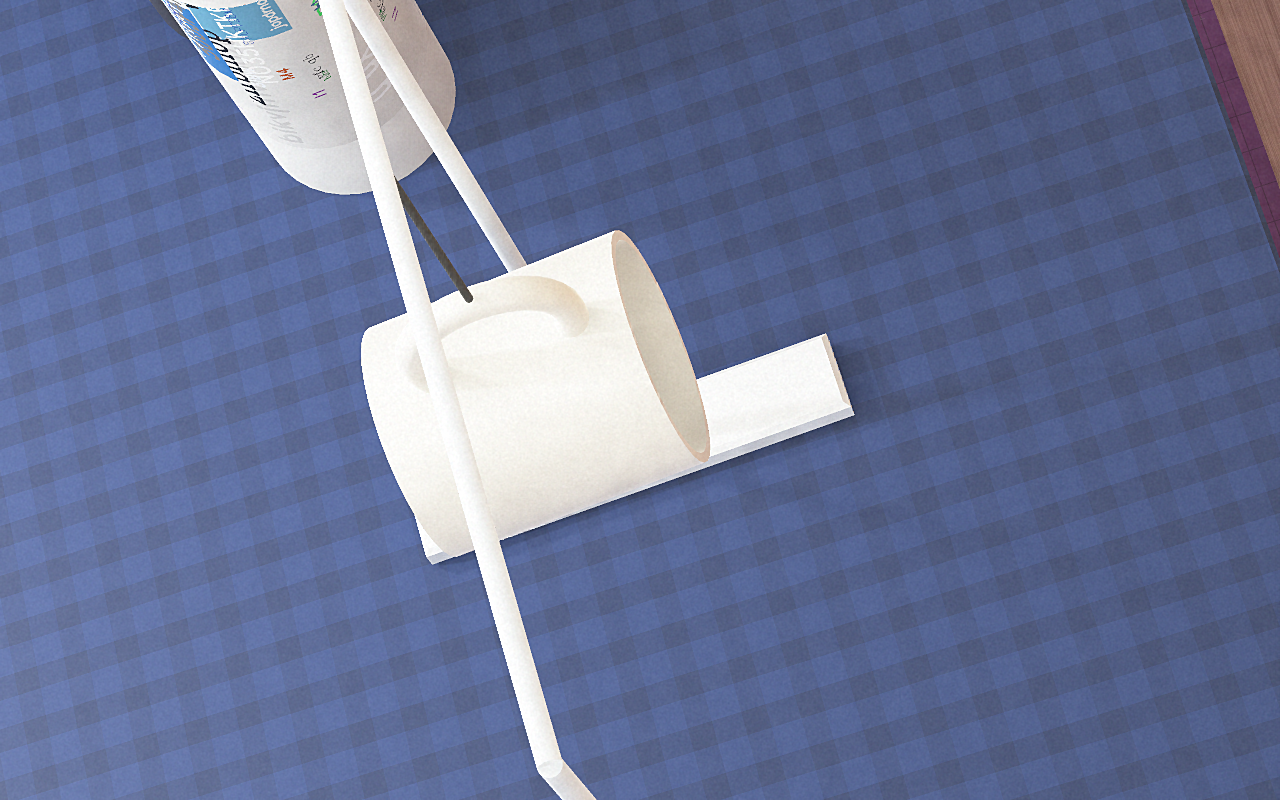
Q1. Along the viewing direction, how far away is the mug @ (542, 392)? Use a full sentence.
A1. Along the camera's viewing axis, the mug @ (542, 392) is 3.4ft out.

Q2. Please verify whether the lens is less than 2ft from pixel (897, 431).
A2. no

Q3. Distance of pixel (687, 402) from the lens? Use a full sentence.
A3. Pixel (687, 402) sits 3.5ft from the camera.

